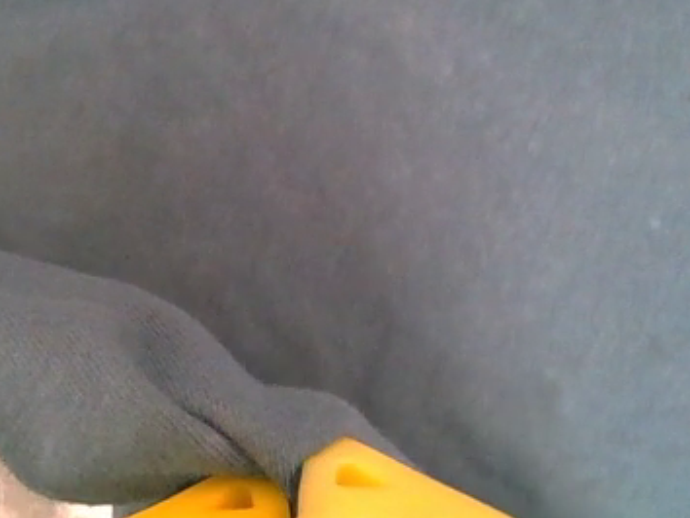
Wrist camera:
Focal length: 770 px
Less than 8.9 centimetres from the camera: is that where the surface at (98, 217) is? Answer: No.
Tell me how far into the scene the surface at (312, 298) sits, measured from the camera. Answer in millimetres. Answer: 230 millimetres.
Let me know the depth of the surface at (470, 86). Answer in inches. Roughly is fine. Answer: 9 inches.
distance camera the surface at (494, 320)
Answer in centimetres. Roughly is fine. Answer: 24 centimetres.
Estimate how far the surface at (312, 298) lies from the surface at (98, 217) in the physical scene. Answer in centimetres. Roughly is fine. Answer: 7 centimetres.
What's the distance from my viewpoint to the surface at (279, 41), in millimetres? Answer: 216 millimetres.
